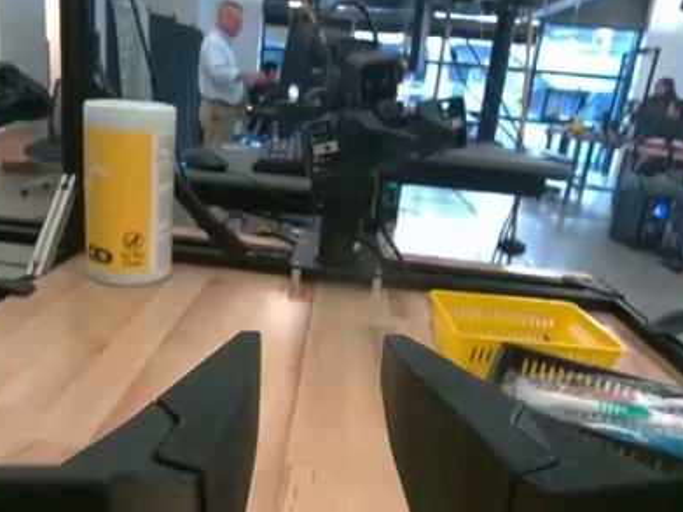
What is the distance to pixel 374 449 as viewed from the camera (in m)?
0.419

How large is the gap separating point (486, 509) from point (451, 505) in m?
0.011

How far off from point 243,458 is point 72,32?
2.404ft

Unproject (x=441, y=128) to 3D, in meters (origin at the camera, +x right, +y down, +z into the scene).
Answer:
(0.095, -0.124, 0.566)

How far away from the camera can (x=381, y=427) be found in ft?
1.470

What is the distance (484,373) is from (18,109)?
2.529ft

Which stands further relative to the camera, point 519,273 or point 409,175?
point 409,175

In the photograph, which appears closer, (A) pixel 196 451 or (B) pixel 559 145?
(A) pixel 196 451

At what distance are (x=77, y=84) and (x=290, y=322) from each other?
0.406 m

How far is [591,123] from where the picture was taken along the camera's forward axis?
520.1 centimetres

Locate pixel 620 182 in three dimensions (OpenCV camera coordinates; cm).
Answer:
(230.4, -61.0, 497.8)

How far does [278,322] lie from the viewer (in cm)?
61.3

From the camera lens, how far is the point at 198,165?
3.628 ft

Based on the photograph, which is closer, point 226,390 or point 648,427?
point 226,390

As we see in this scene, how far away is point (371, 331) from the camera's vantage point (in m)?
0.624

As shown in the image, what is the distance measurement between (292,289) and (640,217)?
4.758 m

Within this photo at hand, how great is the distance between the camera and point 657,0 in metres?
5.200

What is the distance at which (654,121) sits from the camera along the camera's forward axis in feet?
16.023

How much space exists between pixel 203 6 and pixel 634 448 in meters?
4.716

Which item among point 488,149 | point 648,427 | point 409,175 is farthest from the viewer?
point 488,149

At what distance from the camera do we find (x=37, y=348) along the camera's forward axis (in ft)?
1.605

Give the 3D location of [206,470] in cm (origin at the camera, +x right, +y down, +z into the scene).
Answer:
(-1.4, 2.3, 5.9)

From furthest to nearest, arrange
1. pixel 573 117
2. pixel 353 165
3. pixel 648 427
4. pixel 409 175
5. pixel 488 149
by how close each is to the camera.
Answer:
1. pixel 573 117
2. pixel 488 149
3. pixel 409 175
4. pixel 353 165
5. pixel 648 427
